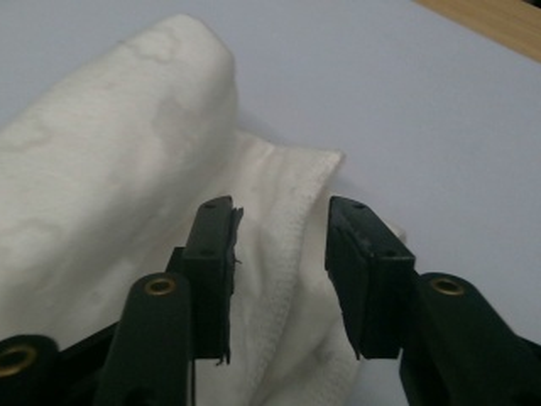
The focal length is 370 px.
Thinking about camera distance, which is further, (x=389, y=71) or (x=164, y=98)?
(x=389, y=71)

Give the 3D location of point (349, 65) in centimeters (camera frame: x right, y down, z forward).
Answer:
(4.0, -7.1, 19.0)

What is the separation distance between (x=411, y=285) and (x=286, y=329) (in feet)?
0.13

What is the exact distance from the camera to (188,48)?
122 mm

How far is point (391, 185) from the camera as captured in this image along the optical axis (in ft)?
0.51

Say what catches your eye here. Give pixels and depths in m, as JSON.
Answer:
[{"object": "towel", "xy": [61, 210], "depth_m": 0.088}]

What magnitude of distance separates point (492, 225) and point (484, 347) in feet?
0.36

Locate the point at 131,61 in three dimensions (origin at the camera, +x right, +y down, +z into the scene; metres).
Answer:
(-0.044, -0.045, 0.113)

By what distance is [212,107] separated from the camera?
0.13 metres

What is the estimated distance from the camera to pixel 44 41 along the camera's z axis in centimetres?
18.0

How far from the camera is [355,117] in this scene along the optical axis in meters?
0.17

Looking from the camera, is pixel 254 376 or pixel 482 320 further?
pixel 254 376

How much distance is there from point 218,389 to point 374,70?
0.542 feet

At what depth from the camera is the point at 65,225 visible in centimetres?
8.8

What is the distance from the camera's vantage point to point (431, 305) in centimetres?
6.4

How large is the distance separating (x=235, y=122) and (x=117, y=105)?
0.184ft

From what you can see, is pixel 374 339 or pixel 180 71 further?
pixel 180 71

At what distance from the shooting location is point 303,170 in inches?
5.25
